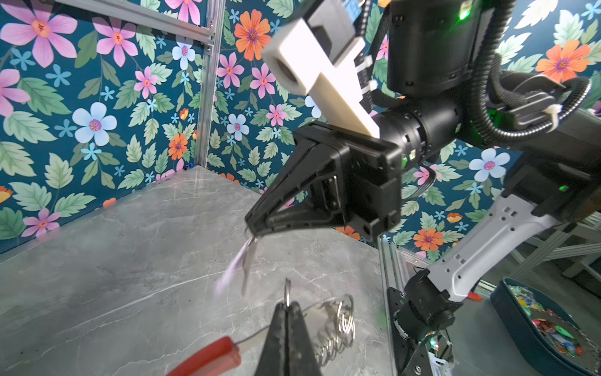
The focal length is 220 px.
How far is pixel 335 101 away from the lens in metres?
0.148

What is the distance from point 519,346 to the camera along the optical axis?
1.856 feet

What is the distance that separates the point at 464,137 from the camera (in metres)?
0.202

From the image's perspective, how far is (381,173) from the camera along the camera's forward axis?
5.78 inches

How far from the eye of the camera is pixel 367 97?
0.547ft

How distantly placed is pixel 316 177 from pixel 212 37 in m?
0.717

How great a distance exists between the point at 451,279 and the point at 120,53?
31.03 inches

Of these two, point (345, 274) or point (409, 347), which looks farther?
point (345, 274)

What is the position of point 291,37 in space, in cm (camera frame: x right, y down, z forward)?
(-0.5, -7.4, 11.5)

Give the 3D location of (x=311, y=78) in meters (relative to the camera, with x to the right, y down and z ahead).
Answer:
(0.006, -0.059, 0.126)

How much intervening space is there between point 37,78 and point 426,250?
1048 millimetres

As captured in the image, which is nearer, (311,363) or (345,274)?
(311,363)

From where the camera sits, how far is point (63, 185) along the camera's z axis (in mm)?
418

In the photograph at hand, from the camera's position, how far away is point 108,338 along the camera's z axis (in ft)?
1.004

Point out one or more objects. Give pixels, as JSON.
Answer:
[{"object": "small silver rings", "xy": [287, 291]}]

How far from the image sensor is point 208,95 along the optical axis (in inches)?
28.82

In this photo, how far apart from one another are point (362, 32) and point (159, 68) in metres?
0.608

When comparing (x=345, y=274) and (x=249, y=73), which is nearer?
(x=345, y=274)
